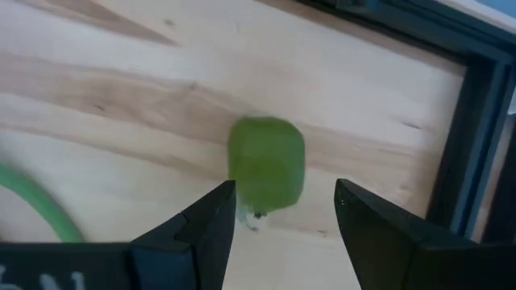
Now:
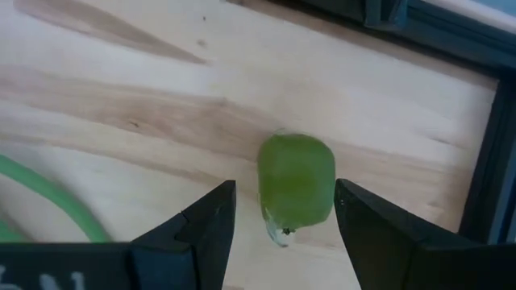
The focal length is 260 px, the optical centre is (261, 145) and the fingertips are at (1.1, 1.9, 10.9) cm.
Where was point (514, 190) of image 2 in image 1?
[478, 173]
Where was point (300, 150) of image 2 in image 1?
[271, 133]
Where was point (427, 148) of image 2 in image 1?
[400, 133]
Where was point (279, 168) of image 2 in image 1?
[250, 152]
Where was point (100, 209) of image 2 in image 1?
[64, 197]
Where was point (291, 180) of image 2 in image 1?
[261, 162]
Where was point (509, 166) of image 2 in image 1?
[473, 151]
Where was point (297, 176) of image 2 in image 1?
[267, 158]
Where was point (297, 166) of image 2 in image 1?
[267, 148]
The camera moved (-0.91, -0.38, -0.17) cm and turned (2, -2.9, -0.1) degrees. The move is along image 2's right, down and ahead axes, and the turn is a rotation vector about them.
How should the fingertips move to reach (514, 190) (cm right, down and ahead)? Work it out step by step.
In image 1: (478, 173)
Lens distortion: small
Corrected for the turn = (478, 173) rotated by (-2, 2.9, 0.1) degrees = (502, 184)
Parallax in x = 502 - 514 = -12 px
Pixels from centre = 502 - 261 = 241 px
Depth = (focal length * move right - pixels from centre * move ahead) / parallax = (260 * (-0.91) - 241 * (-0.17)) / (-12) = (-236.6 - (-40.97)) / (-12) = -195.63 / (-12) = 16.3 cm
Right of the camera: about 16.2 cm
Down from the camera: about 2.9 cm
Offset = (right, down, depth) - fingertips = (16.2, 2.9, 16.3) - (1.1, 1.9, 10.9) = (15.1, 1.0, 5.4) cm
Between the fingers? no
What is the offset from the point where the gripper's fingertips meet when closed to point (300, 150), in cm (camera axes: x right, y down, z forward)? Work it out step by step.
In image 1: (271, 133)
Lens distortion: small
Corrected for the turn = (271, 133) rotated by (-2, 2.9, 0.1) degrees = (284, 142)
Parallax in x = 284 - 300 = -16 px
Pixels from centre = 284 - 261 = 23 px
Depth = (focal length * move right - pixels from centre * move ahead) / parallax = (260 * (-0.91) - 23 * (-0.17)) / (-16) = (-236.6 - (-3.91)) / (-16) = -232.69 / (-16) = 14.5 cm
Right of the camera = (x - centre x) * depth / focal length = (300 - 261) * 14.5 / 260 = 2.2 cm
Down from the camera = (y - centre y) * depth / focal length = (150 - 145) * 14.5 / 260 = 0.3 cm
Offset = (right, down, depth) - fingertips = (2.2, 0.3, 14.5) - (1.1, 1.9, 10.9) = (1.1, -1.6, 3.6) cm
Between the fingers? no
